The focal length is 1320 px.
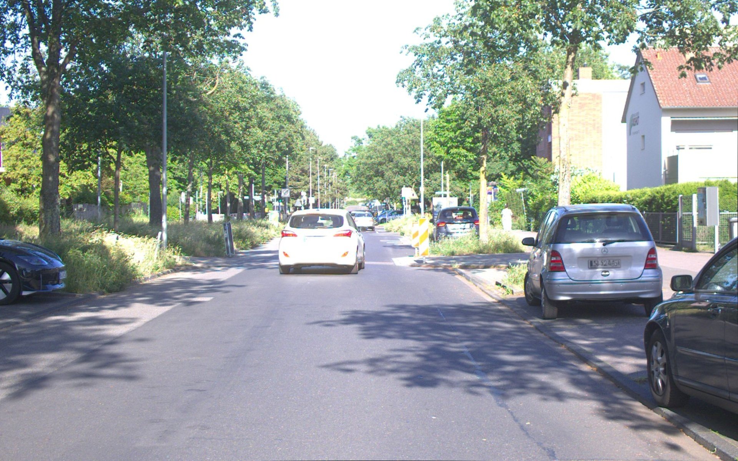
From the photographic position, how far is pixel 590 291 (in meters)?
17.8

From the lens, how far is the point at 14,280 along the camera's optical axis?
20922mm

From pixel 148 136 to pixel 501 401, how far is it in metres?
30.9

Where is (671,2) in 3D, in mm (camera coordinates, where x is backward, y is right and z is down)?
(-22621, 5240, -3810)

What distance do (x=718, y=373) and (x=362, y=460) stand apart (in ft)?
8.55

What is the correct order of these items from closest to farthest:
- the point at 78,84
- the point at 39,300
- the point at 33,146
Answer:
the point at 39,300
the point at 78,84
the point at 33,146

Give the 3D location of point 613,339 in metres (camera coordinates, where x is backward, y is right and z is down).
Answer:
(-15.49, 2.90, 1.33)

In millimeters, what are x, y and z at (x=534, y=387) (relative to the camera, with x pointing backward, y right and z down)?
(-11546, 1470, 1411)

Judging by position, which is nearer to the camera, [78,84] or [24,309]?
[24,309]

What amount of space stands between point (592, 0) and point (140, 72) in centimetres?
2040

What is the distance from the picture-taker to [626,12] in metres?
22.4

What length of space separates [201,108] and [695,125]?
2982 cm

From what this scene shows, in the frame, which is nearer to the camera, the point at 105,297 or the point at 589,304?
the point at 589,304

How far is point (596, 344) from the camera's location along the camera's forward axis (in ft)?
49.5

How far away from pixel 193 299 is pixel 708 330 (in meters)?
13.5

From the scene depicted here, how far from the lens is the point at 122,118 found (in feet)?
130

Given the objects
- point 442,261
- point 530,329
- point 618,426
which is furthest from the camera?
point 442,261

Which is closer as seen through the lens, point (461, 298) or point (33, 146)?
point (461, 298)

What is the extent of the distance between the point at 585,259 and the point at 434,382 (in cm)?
659

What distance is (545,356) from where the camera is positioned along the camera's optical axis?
13.9 meters

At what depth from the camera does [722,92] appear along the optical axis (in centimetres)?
6169

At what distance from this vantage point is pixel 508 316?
18.9 m

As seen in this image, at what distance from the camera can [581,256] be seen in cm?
1782
